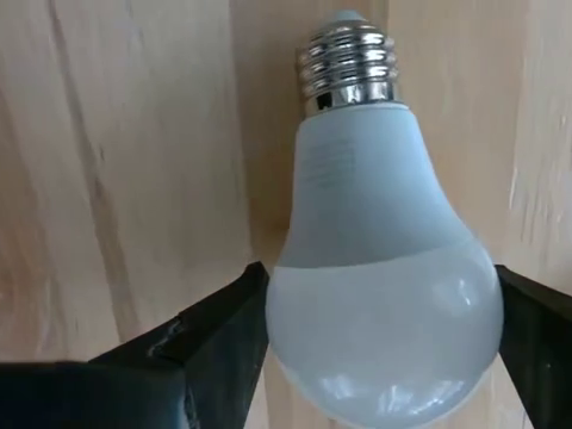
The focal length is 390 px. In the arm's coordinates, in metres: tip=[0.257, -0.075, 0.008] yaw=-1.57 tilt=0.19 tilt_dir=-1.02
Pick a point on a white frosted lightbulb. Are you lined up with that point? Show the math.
White frosted lightbulb: at (373, 240)
Spot straight below the gripper: (382, 282)
Error right in the picture ~ -0.008 m
Error up in the picture ~ 0.021 m
Picture right, in the arm's axes = (cos(yaw), sin(yaw)) = (cos(-1.57), sin(-1.57)) = (0.001, -1.000)
Picture up, in the arm's axes = (-sin(yaw), cos(yaw)) = (1.000, 0.001)
Move = error right * picture right + error up * picture up = -0.008 * (0.001, -1.000) + 0.021 * (1.000, 0.001) = (0.021, 0.008) m
New position = tip + move = (0.257, -0.075) + (0.021, 0.008) = (0.278, -0.067) m
Length of the move = sqrt(0.021**2 + 0.008**2) = 0.022 m
Lined up (within 0.02 m)? 0.022 >= 0.02, so no
